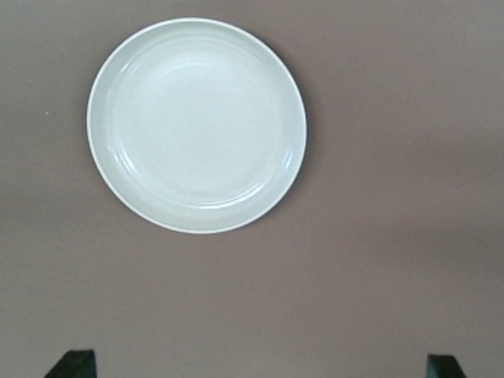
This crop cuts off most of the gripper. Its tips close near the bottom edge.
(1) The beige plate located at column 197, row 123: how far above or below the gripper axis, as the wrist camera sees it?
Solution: 54 mm up.
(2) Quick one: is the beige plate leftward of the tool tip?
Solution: Yes.
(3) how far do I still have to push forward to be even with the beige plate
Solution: 373 mm.
